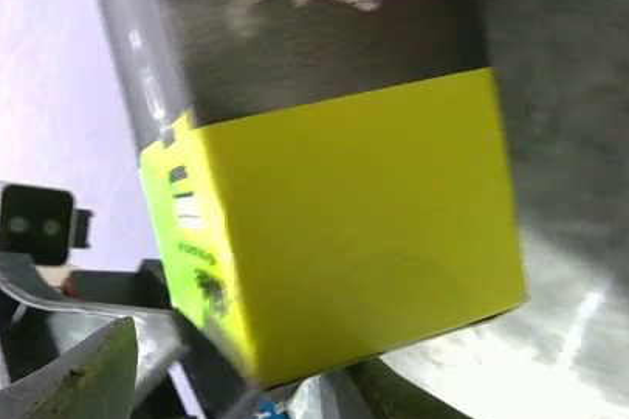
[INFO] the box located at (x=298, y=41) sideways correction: 14 millimetres right
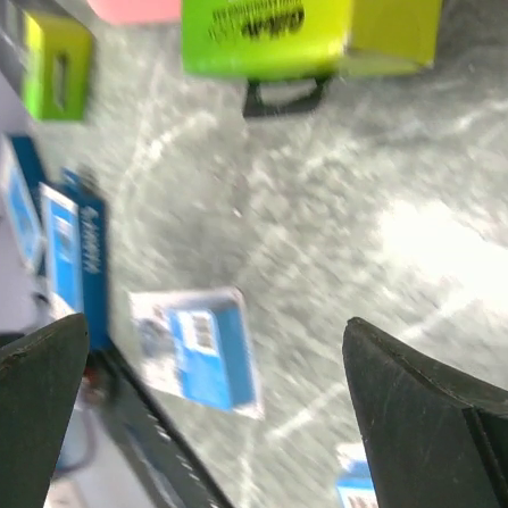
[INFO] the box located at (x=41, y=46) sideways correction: 184 millimetres left
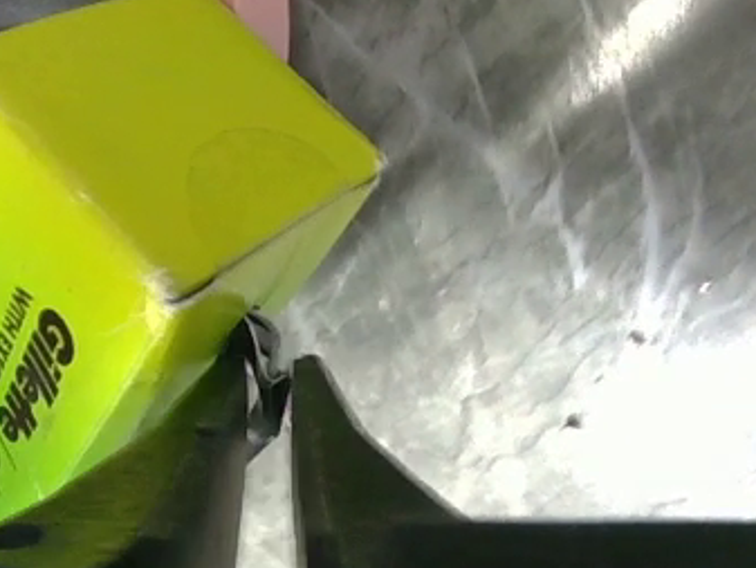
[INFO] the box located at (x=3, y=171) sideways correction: 32 millimetres left
